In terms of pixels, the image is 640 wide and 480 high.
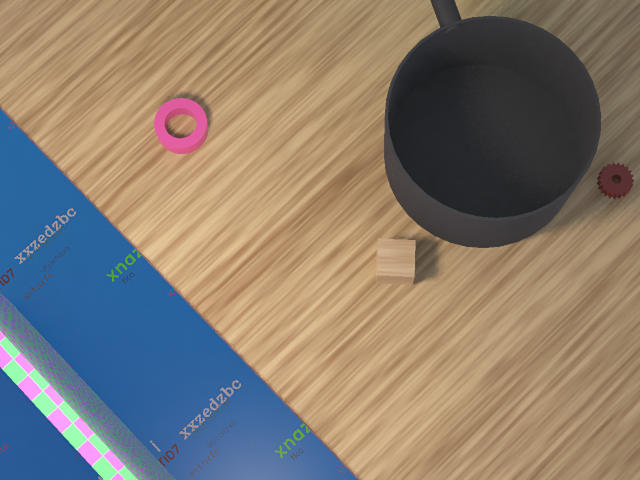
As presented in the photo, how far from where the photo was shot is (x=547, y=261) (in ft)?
4.602

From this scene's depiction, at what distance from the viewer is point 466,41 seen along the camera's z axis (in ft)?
4.559

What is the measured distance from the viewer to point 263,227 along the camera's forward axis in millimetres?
1414

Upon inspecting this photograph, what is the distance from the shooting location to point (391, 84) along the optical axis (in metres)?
1.328

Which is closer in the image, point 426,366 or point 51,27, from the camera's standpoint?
point 426,366

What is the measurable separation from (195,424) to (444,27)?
1.071 metres

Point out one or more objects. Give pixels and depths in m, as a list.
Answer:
- cube (395, 261): 1.367 m
- gear (618, 174): 1.410 m

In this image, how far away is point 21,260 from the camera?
2309 millimetres

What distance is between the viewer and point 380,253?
136.9cm

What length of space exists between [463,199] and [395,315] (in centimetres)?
13.5

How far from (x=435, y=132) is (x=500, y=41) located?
11.2 centimetres

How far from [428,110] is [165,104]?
0.866 ft

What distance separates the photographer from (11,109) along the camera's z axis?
1.447 metres

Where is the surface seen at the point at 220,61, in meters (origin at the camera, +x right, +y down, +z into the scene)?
(-0.102, -0.182, 1.458)

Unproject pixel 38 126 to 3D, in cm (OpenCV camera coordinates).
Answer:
(-28.4, -11.5, 144.2)

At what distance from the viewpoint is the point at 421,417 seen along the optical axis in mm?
1367
